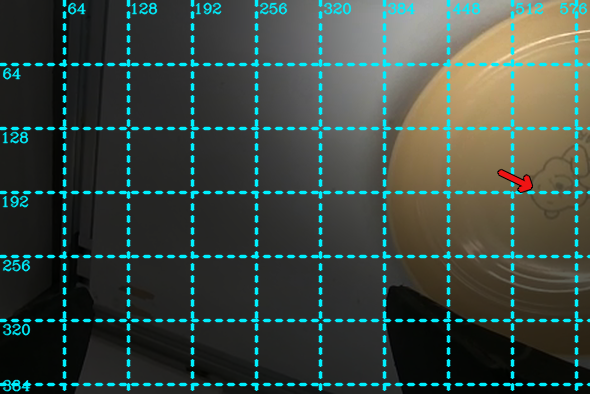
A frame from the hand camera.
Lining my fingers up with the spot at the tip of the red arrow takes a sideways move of 164 mm to the right.
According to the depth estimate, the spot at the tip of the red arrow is 282 mm from the camera.
